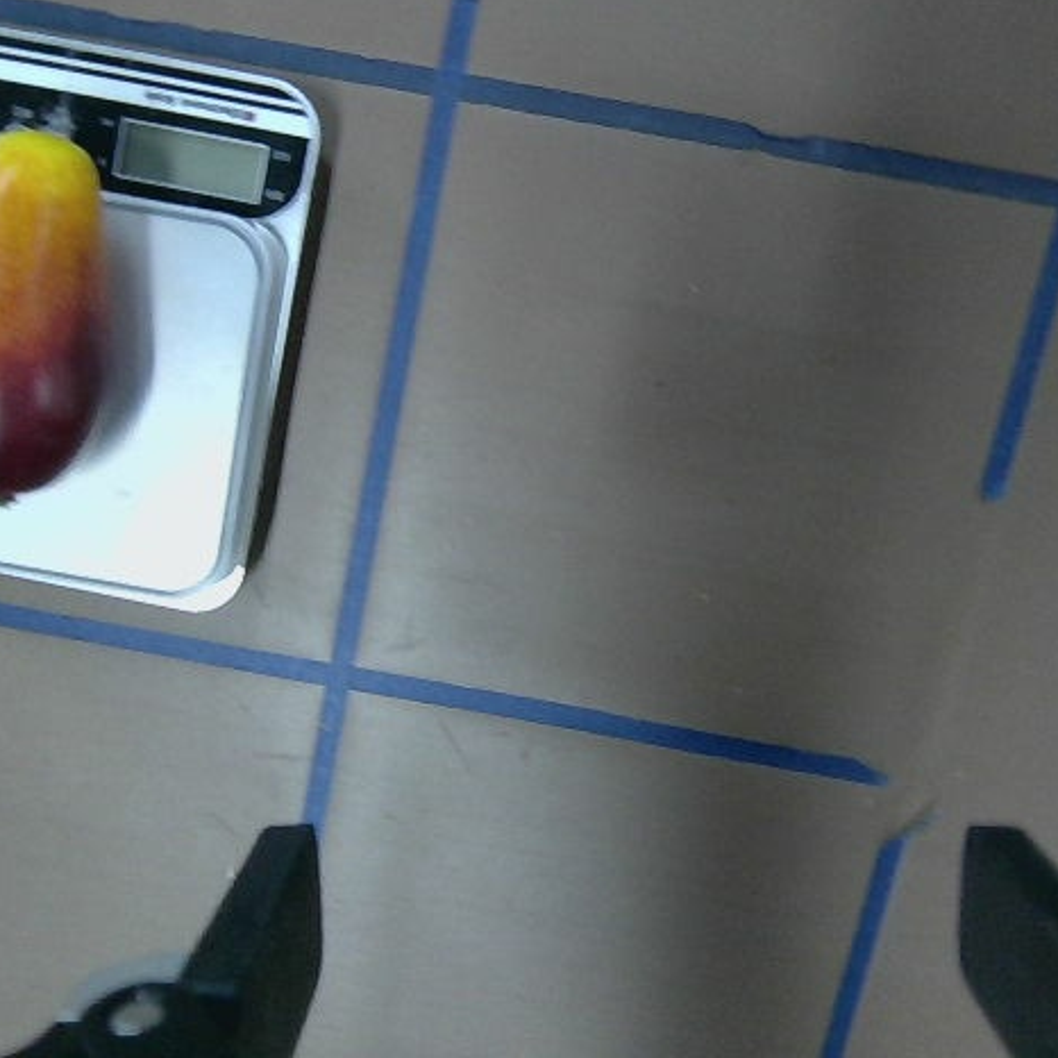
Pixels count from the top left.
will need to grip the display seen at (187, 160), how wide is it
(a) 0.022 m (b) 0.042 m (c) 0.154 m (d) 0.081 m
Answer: (a) 0.022 m
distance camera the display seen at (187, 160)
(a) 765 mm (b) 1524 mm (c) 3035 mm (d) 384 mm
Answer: (d) 384 mm
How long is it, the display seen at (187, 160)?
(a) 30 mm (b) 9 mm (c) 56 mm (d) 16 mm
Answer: (c) 56 mm
